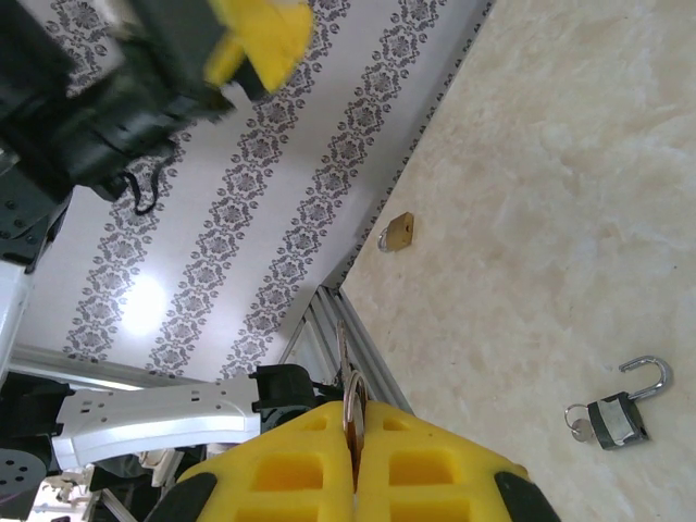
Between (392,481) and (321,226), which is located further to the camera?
(321,226)

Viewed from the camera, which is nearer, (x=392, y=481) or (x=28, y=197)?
(x=392, y=481)

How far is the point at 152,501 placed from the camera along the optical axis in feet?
10.875

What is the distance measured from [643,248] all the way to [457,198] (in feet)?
0.800

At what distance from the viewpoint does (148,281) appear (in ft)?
2.342

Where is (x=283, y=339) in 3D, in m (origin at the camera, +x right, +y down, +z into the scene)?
(-0.128, 0.146, 0.842)

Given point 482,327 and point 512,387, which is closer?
point 512,387

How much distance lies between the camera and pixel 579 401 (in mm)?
323

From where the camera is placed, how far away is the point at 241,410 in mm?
447

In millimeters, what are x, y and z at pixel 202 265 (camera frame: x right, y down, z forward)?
(-249, 1, 731)

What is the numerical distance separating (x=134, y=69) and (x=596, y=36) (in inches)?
16.90

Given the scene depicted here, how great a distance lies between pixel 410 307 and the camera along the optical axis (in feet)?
1.787

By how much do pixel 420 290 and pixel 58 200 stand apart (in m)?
0.388

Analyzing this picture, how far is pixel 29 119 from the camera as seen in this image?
28.2 centimetres

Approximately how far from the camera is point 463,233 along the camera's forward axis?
1.650ft

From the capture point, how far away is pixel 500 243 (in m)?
0.446

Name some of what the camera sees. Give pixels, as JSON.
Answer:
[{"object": "key", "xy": [346, 376]}]

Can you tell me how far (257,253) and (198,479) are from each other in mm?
703
